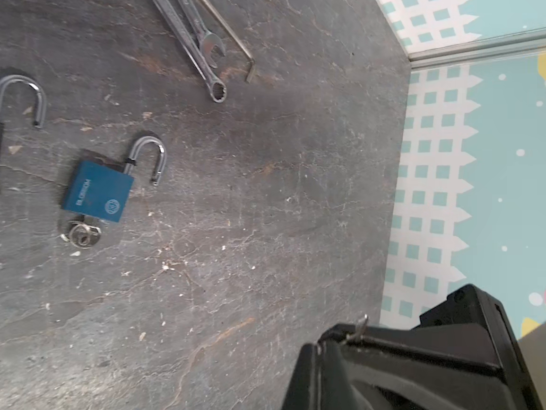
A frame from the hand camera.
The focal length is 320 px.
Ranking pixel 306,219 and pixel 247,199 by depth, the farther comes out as pixel 306,219.
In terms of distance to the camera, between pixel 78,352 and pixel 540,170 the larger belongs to pixel 540,170.
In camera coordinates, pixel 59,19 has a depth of 232 mm.
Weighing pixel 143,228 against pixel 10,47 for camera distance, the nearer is pixel 10,47.
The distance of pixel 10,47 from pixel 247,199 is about 224 mm.
